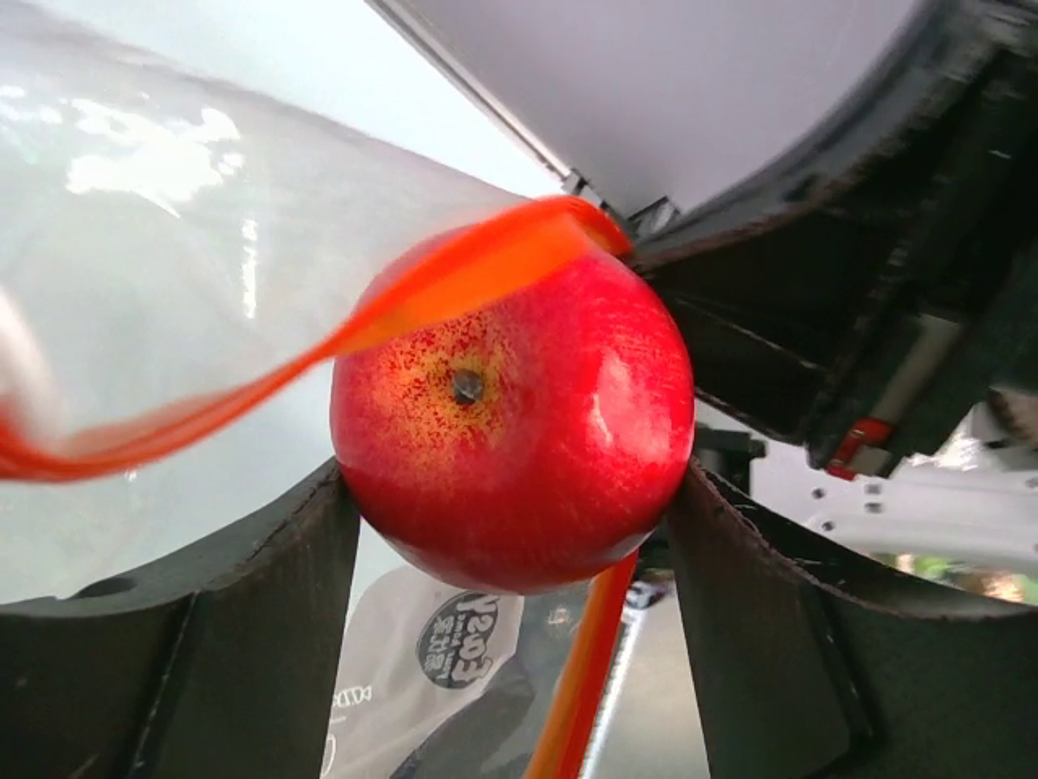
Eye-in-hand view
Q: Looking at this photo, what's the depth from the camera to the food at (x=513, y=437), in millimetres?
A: Roughly 108 mm.
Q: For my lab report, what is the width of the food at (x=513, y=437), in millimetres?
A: That'd be about 69 mm.
